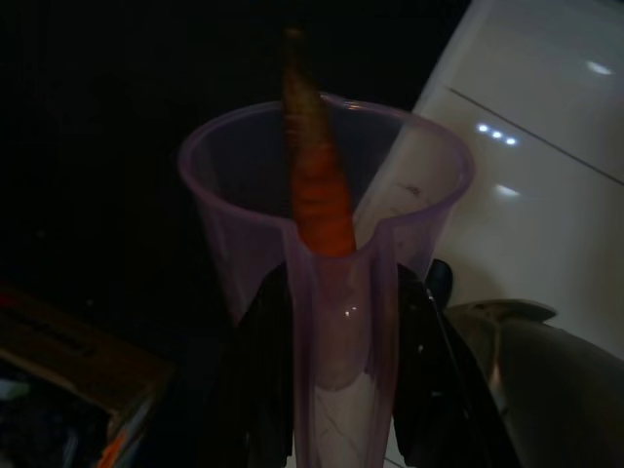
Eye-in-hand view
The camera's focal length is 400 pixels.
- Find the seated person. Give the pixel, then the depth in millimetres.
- No seated person in view.
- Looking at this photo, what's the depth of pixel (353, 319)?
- 80 millimeters.
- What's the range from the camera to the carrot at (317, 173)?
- 103 millimeters.
